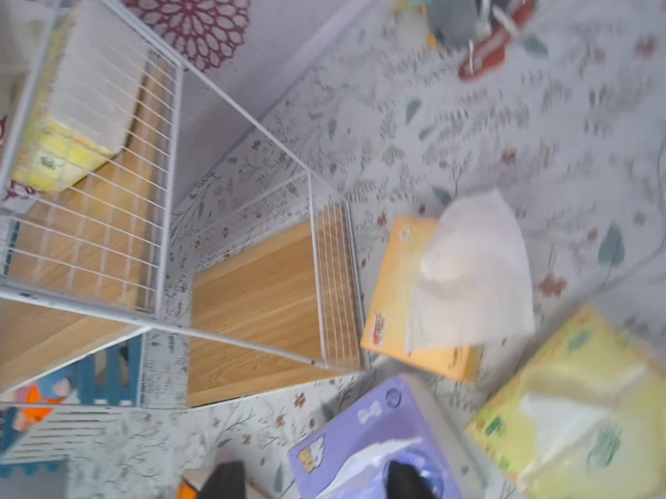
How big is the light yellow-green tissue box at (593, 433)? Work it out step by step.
Physical span ≈ 11.7 cm
Edge pixels: (529, 498), (665, 362)
Apparent span = √((665 - 529)² + (498 - 362)²) = 192 px
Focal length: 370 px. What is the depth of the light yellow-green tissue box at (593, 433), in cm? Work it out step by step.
Depth = focal length · physical span / apparent span = 370 · 11.7 / 192 = 22.5 cm
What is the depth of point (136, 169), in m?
0.257
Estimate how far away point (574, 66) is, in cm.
34.5
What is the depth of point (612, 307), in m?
0.287
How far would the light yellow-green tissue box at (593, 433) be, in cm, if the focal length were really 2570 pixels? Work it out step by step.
Depth = focal length · physical span / apparent span = 2570 · 11.7 / 192 = 156.6 cm
